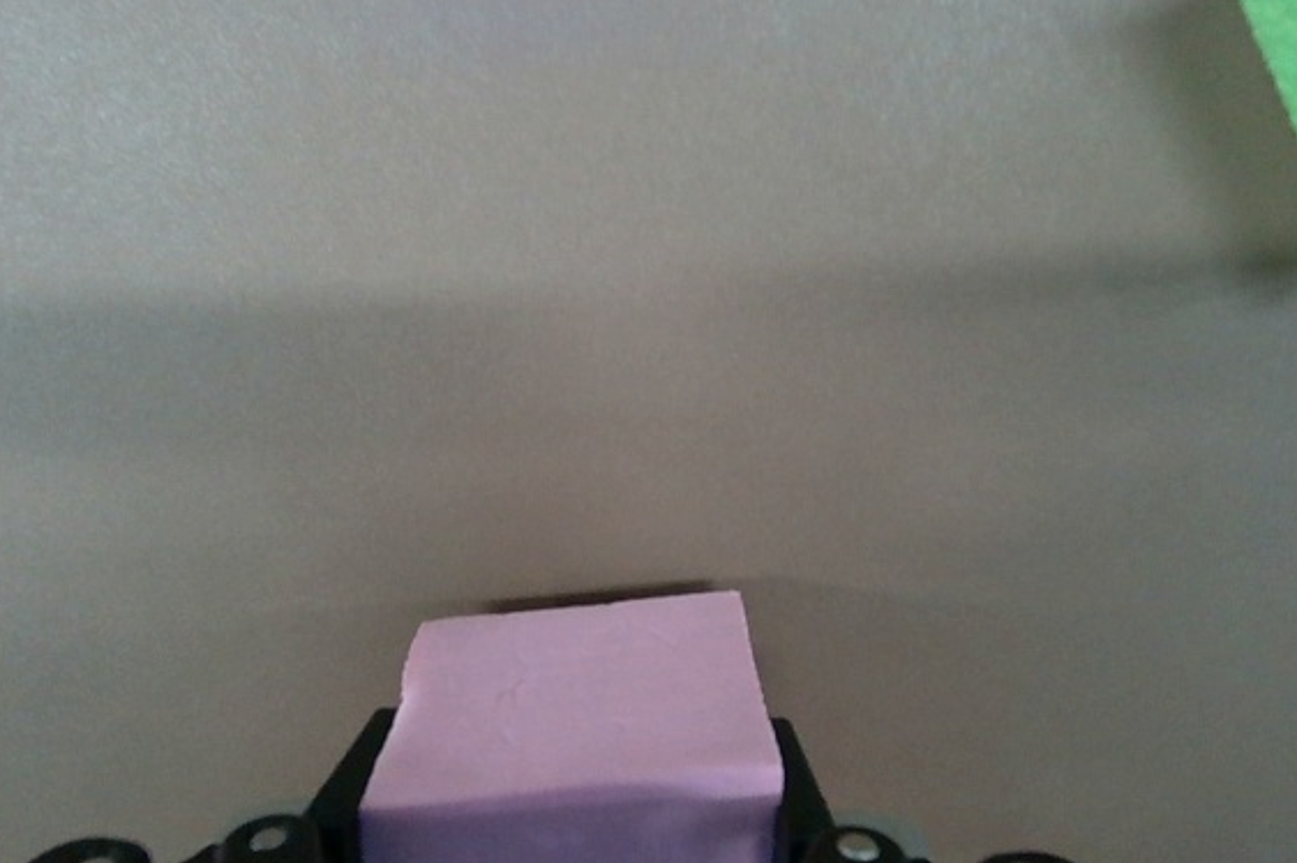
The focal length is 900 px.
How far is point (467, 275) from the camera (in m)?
0.168
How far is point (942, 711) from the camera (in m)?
0.193
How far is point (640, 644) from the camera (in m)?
0.148
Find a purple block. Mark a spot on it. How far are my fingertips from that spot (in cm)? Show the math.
Where the fingertips would meet: at (583, 784), depth ≈ 16.4 cm
Purple block: at (568, 811), depth ≈ 11.5 cm
Ahead = object depth − fingertip depth = 11.5 − 16.4 = -4.9 cm
Right of the fingertips ≈ 0.1 cm
Down from the fingertips ≈ -1.5 cm
Distance = √(ahead² + right² + down²) = √((-4.9)² + 0.1² + (-1.5)²) = 5.1 cm
